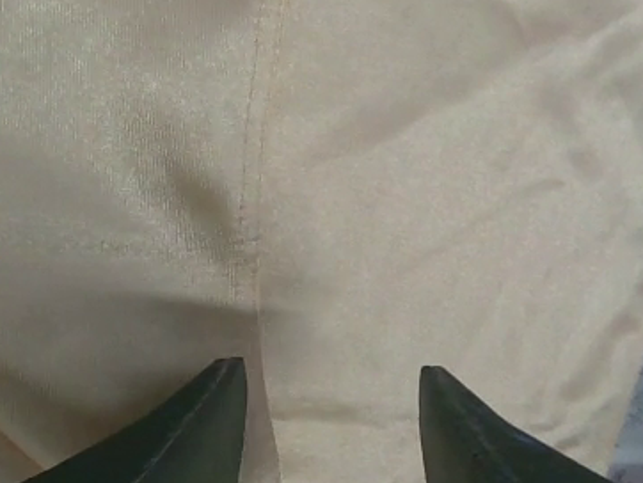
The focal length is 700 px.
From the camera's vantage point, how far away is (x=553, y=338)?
23.2cm

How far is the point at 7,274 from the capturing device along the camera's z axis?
0.131 meters

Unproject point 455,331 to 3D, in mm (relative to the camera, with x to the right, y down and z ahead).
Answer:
(39, 26, 203)

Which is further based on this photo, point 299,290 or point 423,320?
point 423,320

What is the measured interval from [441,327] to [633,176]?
9.2cm

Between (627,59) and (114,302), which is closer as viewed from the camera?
(114,302)

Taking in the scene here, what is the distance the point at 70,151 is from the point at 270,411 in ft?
0.254

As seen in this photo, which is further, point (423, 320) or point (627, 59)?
point (627, 59)

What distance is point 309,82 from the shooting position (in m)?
0.158

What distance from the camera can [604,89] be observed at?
8.50 inches

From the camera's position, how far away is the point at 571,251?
226mm

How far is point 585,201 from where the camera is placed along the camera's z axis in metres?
0.223

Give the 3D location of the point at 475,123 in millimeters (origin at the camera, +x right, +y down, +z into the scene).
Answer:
(41, -31, 189)

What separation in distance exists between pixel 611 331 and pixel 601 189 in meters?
0.059

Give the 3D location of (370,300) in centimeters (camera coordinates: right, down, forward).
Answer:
(1.3, 1.6, 18.1)

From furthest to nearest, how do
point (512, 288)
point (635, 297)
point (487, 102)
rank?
point (635, 297) → point (512, 288) → point (487, 102)

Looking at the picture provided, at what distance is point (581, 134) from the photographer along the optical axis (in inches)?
8.45

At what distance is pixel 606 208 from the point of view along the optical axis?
23.1 cm

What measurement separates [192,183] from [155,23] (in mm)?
32

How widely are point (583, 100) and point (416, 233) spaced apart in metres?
0.072

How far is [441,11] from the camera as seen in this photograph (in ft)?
0.572

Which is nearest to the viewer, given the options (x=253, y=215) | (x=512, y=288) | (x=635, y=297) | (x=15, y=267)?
(x=15, y=267)

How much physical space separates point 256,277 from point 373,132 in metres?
0.045
